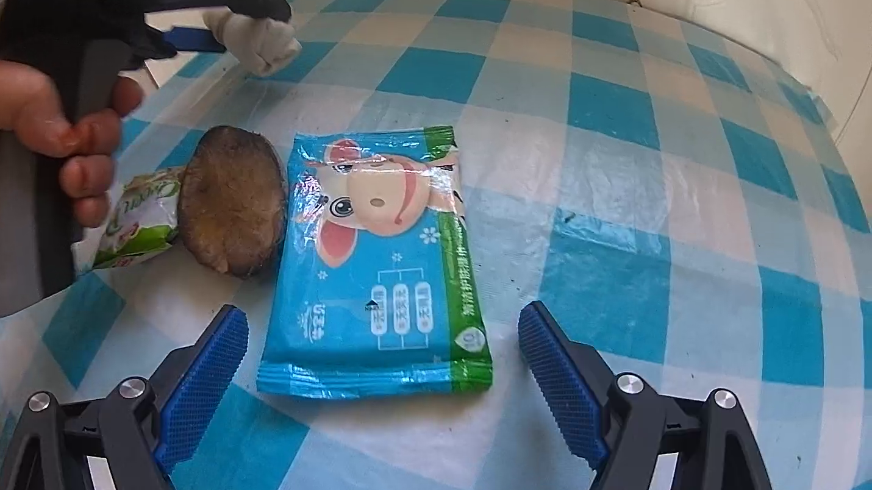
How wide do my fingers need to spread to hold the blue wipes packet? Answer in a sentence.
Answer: The span of the blue wipes packet from edge to edge is 67 millimeters.
